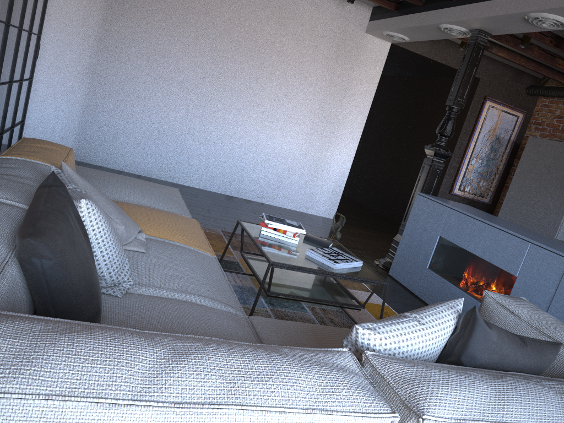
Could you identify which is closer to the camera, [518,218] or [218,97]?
[218,97]

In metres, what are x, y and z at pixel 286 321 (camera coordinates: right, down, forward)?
(0.02, 0.43, 1.98)

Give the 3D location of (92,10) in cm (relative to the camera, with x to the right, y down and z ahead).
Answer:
(-200, -216, 515)

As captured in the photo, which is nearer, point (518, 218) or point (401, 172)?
point (518, 218)

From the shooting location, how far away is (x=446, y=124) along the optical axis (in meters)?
4.63

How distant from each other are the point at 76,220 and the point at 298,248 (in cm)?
169

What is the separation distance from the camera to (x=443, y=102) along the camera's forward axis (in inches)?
294

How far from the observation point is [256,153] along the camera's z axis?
6139 mm

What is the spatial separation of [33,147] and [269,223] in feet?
4.47

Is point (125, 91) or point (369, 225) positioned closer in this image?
point (125, 91)

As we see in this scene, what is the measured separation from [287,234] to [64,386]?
7.52 ft

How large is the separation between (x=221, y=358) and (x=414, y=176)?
721 cm

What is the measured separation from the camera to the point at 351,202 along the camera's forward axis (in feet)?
29.5

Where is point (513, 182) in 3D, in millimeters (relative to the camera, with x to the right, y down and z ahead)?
(3048, -423, 6444)

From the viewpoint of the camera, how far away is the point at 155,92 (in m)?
5.57

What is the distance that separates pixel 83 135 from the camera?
5466mm

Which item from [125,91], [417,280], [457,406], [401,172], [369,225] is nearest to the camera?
[457,406]

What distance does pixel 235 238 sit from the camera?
4287 millimetres

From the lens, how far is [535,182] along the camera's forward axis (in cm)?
612

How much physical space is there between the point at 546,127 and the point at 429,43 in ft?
7.14

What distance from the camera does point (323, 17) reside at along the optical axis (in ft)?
19.4

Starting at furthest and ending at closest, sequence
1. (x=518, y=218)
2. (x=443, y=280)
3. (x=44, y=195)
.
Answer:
(x=518, y=218), (x=443, y=280), (x=44, y=195)

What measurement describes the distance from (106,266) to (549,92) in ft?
22.6
